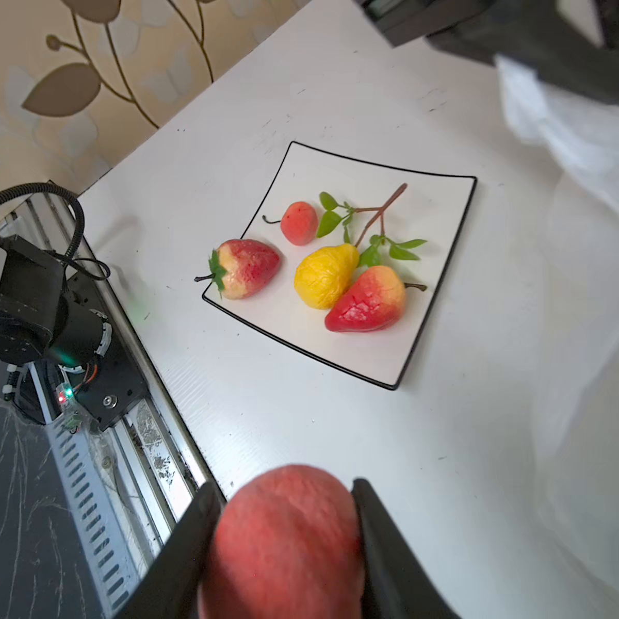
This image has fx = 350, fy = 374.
**Question:** If the items were numbered upward starting from the bottom of the picture, which of the red-pink fruit at (281, 535) or the yellow pear gets the smaller number?
(A) the red-pink fruit
(B) the yellow pear
**Answer:** (A)

**Question:** Printing this photo line by line beginning at the top, would the red-pink fruit at (281, 535) start printing later than the red pointed fruit at (368, 299)?
(A) no
(B) yes
**Answer:** (B)

**Question:** Which way would a fan aimed from the red pointed fruit at (368, 299) at the green-capped strawberry at (246, 269) push the air, left or right as seen by the camera?
(A) right
(B) left
**Answer:** (B)

